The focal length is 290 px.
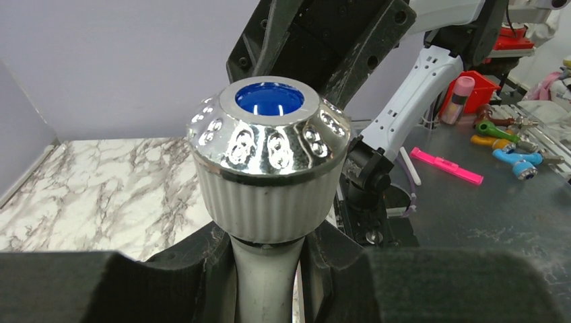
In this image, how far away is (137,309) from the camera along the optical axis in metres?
0.040

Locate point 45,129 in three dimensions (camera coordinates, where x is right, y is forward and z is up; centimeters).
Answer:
(-66.0, 78.3, 9.5)

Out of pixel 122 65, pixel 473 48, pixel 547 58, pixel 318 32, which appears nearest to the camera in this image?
pixel 318 32

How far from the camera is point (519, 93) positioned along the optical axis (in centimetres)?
227.8

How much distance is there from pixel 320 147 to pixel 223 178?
2.1 cm

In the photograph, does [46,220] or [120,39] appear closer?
[46,220]

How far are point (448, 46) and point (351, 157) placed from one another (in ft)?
0.764

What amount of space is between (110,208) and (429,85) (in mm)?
654

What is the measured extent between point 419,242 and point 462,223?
0.340ft

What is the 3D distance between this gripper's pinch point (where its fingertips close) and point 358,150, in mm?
383

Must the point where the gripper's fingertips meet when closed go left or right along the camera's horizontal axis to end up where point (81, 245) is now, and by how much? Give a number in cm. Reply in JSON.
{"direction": "left", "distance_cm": 37.9}

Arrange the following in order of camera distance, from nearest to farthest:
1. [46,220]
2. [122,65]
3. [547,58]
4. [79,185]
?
[46,220] < [79,185] < [122,65] < [547,58]

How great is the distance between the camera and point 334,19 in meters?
0.193

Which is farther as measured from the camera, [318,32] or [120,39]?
[120,39]

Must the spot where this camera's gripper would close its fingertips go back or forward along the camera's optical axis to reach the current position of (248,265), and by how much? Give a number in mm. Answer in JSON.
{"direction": "back", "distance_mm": 61}

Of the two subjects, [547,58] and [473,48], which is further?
[547,58]

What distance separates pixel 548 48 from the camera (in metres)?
2.208

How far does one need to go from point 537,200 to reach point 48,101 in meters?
1.175

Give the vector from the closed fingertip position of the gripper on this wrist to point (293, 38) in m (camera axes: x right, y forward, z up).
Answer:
(0.011, 0.049, 0.105)

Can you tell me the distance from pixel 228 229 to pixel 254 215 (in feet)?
0.037

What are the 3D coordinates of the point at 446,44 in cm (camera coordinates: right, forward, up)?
(25.1, 45.8, 19.1)

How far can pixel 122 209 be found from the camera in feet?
1.979

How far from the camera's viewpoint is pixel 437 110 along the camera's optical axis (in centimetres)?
77.8

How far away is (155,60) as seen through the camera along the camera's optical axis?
700 millimetres

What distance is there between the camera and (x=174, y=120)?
31.96 inches

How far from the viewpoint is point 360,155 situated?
502 millimetres

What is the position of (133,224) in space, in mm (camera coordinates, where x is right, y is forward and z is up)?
(-307, 574, -119)
